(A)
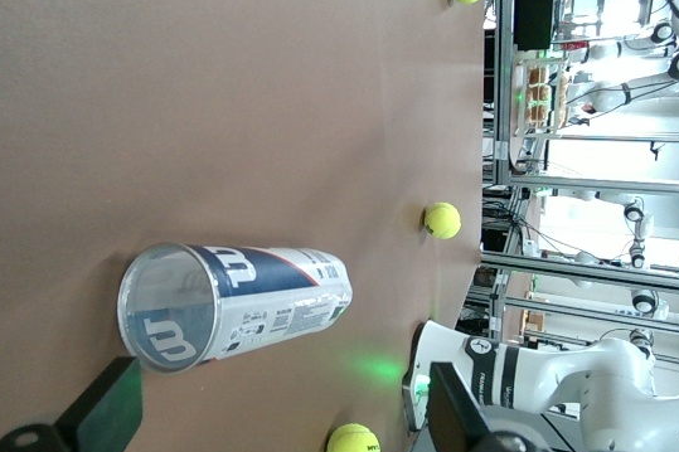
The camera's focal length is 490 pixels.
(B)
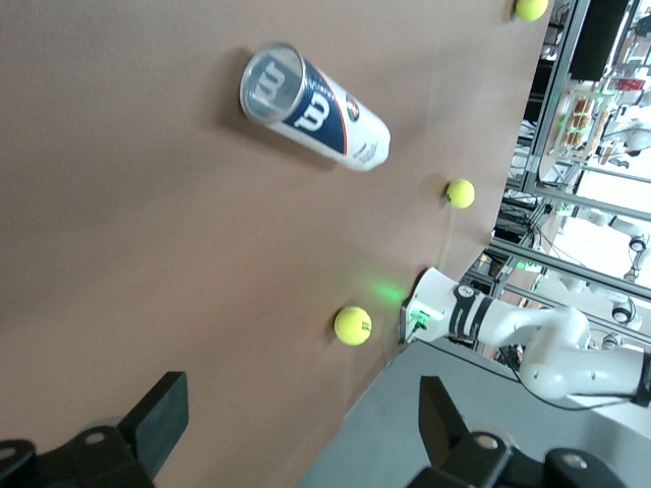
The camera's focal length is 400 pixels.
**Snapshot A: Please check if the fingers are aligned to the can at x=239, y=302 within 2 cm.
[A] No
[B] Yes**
A

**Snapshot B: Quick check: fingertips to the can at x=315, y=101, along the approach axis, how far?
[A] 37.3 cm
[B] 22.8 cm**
B

